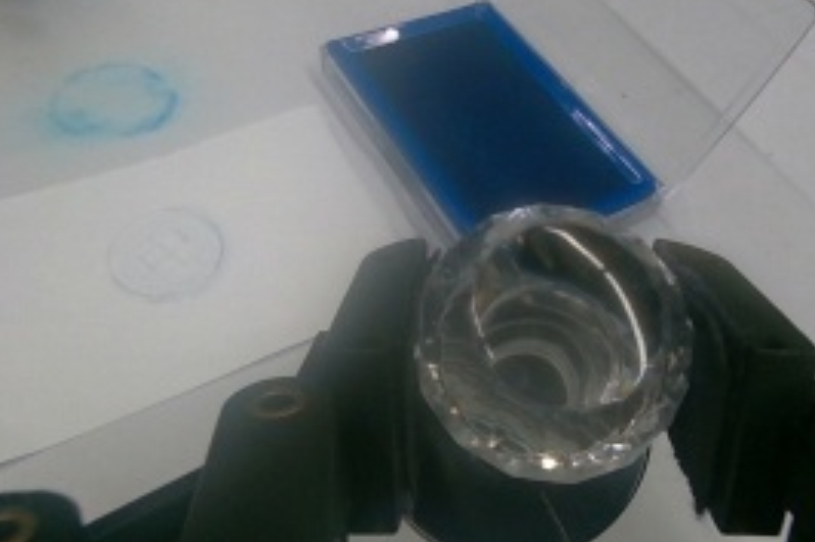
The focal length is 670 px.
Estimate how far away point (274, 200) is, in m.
0.255
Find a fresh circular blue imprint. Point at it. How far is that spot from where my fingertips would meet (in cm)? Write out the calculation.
Where the fingertips would meet: pixel (537, 326), depth ≈ 11.2 cm
Fresh circular blue imprint: pixel (114, 99), depth ≈ 27.4 cm
Ahead = object depth − fingertip depth = 27.4 − 11.2 = 16.2 cm
Right of the fingertips ≈ -16.2 cm
Down from the fingertips ≈ -8.2 cm
Straight-line distance = √(ahead² + right² + down²) = √(16.2² + (-16.2)² + (-8.2)²) = 24.3 cm
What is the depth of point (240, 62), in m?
0.296
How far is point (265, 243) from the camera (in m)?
0.244
